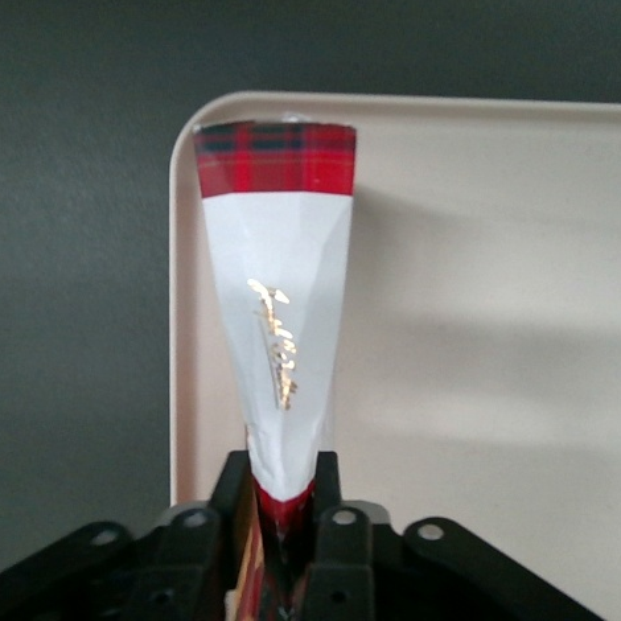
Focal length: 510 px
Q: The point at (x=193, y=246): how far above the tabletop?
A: 0.000 m
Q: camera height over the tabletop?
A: 0.232 m
